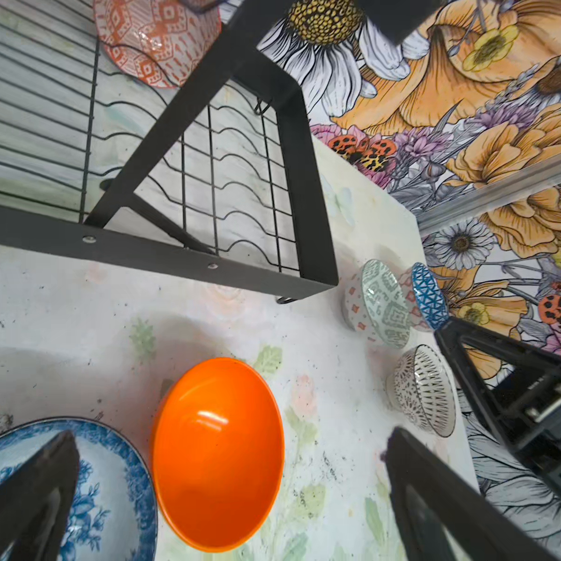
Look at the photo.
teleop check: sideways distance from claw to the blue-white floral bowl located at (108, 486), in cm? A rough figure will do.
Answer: Taken left-right from the claw, the blue-white floral bowl located at (108, 486) is located 8 cm to the left.
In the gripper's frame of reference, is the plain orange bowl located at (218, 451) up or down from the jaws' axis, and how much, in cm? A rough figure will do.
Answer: The gripper's vertical error to the plain orange bowl located at (218, 451), expressed in its own frame, is 15 cm down.
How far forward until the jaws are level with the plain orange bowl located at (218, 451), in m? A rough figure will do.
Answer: Measured along the approach axis, the fingertips are short of the plain orange bowl located at (218, 451) by 0.11 m.
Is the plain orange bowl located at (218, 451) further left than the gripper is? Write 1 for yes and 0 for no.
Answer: 1
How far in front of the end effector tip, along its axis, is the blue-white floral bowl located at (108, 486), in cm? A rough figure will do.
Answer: The axial distance from the jaws to the blue-white floral bowl located at (108, 486) is 6 cm.
